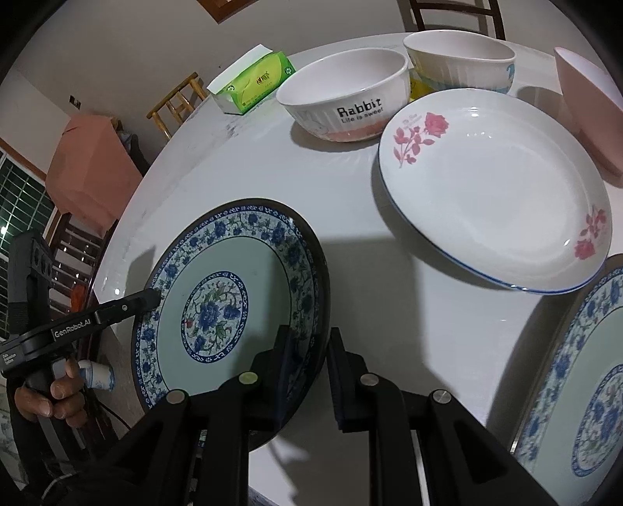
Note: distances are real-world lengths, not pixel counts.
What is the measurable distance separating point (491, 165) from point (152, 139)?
244.8cm

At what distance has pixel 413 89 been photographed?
0.612 ft

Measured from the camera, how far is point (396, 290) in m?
0.128

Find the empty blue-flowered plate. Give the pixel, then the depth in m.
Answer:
(230, 296), 0.169 m

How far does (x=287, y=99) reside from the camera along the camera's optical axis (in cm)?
16.6

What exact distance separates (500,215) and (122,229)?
2.075 ft

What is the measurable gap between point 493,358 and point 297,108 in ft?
0.655

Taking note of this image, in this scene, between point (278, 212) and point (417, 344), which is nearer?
point (417, 344)

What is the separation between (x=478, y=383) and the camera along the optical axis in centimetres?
8.8

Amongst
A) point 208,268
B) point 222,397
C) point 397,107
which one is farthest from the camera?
point 208,268

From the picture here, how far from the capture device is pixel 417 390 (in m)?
0.103

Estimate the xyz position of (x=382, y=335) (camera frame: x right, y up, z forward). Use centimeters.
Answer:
(4.1, -3.6, 12.2)

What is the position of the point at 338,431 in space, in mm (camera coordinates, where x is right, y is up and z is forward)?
(17, -91, 111)

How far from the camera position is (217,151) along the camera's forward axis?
309mm

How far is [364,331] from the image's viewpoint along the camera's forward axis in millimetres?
128

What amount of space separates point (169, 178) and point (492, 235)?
476mm

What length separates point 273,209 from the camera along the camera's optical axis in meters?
0.164

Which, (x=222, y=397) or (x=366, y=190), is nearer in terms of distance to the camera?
(x=222, y=397)
